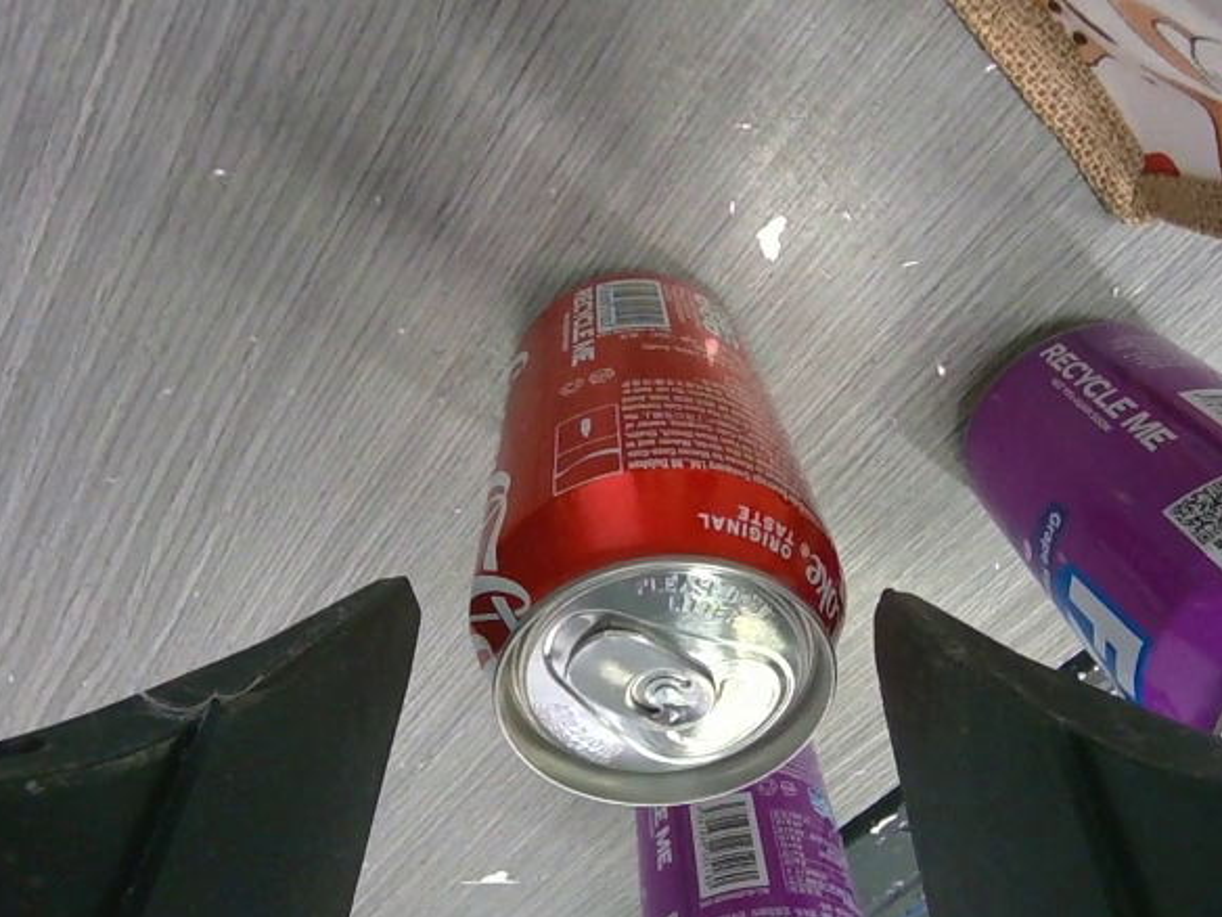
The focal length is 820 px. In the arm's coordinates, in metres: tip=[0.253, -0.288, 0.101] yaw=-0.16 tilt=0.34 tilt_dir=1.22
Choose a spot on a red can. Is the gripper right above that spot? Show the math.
Red can: pixel (655, 524)
Where the gripper would land: (642, 599)
Error right in the picture ~ 0.000 m
Error up in the picture ~ 0.028 m
Picture right, in the arm's axes = (cos(yaw), sin(yaw)) = (cos(-0.16), sin(-0.16)) = (0.987, -0.159)
Picture up, in the arm's axes = (-sin(yaw), cos(yaw)) = (0.159, 0.987)
Move = error right * picture right + error up * picture up = 0.000 * (0.987, -0.159) + 0.028 * (0.159, 0.987) = (0.004, 0.028) m
Target = tip + move = (0.253, -0.288) + (0.004, 0.028) = (0.257, -0.260) m
Distance to move = sqrt(0.004**2 + 0.028**2) = 0.028 m
Lined up (within 0.02 m)? 0.028 >= 0.02, so no
